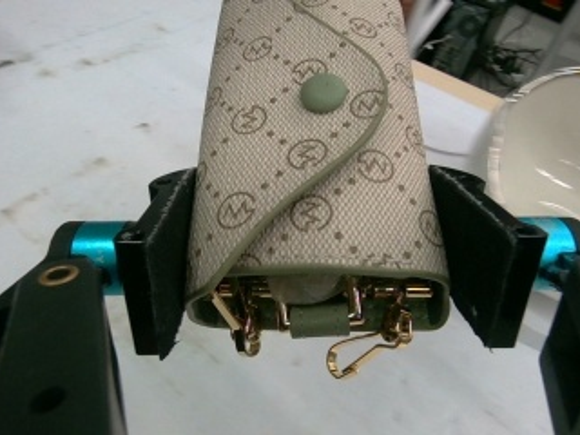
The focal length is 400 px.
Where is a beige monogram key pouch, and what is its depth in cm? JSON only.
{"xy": [314, 212], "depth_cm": 8.8}
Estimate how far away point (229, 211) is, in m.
0.090
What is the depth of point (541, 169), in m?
0.246
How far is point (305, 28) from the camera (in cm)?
10.9
